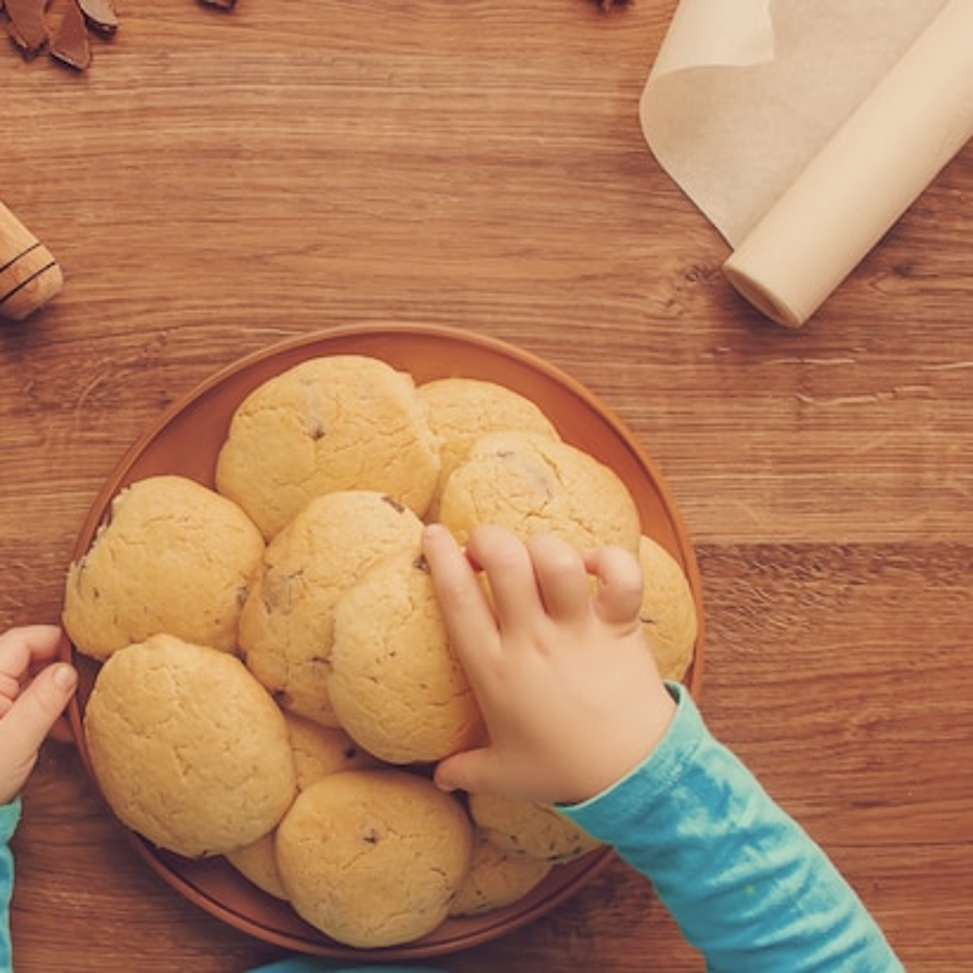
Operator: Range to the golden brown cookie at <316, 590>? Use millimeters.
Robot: Depth: 805 millimeters.
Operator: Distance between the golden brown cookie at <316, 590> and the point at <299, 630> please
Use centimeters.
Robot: ~1.8 centimeters
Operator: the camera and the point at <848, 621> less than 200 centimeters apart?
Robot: Yes.
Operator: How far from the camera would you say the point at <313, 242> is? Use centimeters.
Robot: Approximately 92.0 centimeters.
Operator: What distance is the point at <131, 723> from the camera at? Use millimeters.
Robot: Roughly 828 millimeters.
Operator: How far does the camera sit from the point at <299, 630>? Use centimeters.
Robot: It's about 81.0 centimeters away.
